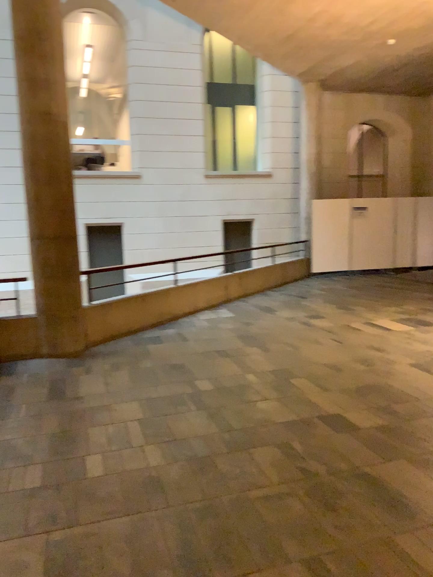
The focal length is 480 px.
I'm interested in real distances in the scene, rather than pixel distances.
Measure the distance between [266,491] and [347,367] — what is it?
2.33 m

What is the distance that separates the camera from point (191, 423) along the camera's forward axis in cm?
357

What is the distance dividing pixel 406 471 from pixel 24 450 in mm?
2471

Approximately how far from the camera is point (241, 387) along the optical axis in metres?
4.31

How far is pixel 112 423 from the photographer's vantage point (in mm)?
3623

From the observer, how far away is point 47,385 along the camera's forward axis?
4523mm

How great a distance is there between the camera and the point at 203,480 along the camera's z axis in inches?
111

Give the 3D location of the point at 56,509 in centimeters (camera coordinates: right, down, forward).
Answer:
(-87, 120, 257)

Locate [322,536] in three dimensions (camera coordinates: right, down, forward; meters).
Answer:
(0.51, 1.21, 2.30)

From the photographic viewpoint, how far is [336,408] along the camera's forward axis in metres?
3.80

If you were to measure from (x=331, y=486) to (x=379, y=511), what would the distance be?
11.9 inches

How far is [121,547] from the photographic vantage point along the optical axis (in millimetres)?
2252

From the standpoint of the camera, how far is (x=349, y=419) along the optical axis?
11.8ft

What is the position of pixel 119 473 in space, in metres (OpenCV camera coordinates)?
(-0.60, 1.14, 2.91)

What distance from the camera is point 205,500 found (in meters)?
2.61
